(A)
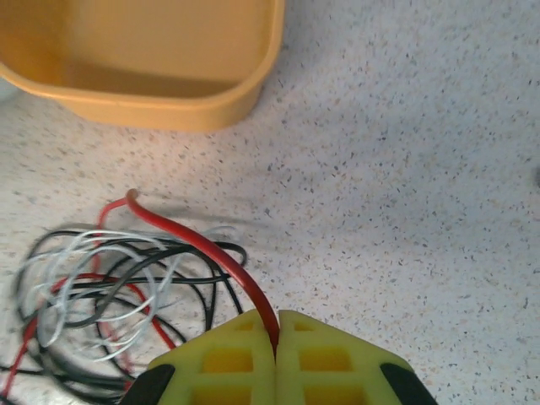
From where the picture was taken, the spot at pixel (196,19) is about 24.9 centimetres away.
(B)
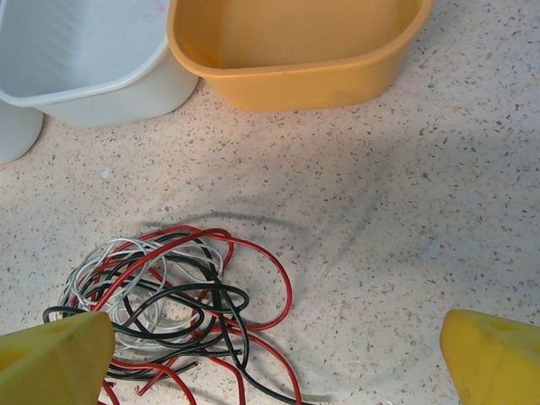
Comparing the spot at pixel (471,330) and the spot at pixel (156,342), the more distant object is the spot at pixel (156,342).
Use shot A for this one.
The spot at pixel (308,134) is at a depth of 24.1 centimetres.
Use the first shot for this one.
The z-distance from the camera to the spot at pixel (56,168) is 22.8 centimetres.
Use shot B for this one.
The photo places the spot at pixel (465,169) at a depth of 21.2 centimetres.
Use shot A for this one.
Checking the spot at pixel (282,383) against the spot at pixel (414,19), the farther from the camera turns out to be the spot at pixel (414,19).
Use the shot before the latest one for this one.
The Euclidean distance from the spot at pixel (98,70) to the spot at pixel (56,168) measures 7.6 centimetres.
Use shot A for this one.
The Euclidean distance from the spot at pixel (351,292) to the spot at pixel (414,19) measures 22.1 centimetres.
